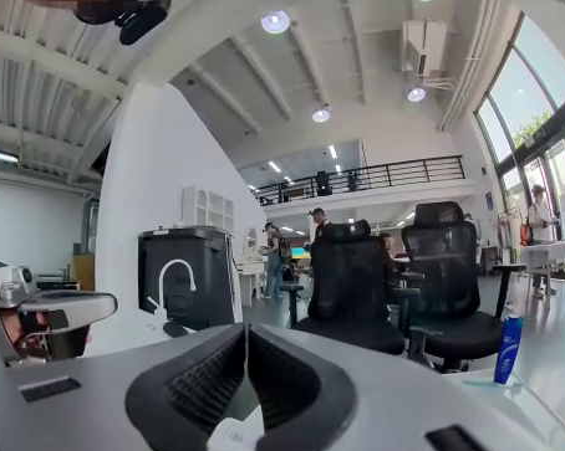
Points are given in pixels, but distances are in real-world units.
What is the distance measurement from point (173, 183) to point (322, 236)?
7.066 feet

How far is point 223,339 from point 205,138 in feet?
11.99

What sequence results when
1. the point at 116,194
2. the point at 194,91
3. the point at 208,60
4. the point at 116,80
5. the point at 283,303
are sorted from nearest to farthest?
the point at 116,194 < the point at 116,80 < the point at 283,303 < the point at 208,60 < the point at 194,91

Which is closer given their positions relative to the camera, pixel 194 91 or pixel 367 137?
pixel 194 91

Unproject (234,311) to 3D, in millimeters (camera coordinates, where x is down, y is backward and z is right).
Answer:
(669, -1342, -356)

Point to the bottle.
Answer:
(509, 350)

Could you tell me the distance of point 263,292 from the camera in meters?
4.02

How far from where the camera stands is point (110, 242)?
0.89 meters

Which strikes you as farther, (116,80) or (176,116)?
(176,116)

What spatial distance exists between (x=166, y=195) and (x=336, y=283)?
90.82 inches

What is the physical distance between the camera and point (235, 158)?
279.77 inches

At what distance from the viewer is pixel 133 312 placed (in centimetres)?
87.6

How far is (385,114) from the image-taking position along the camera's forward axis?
5.67m

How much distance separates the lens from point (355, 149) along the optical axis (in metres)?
6.61

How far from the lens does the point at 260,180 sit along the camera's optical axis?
25.585ft

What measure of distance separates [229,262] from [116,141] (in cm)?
126.2

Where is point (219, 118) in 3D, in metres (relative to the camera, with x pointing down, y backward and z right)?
(-3.702, -5.702, -2.042)

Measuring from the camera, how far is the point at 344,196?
596.6 centimetres
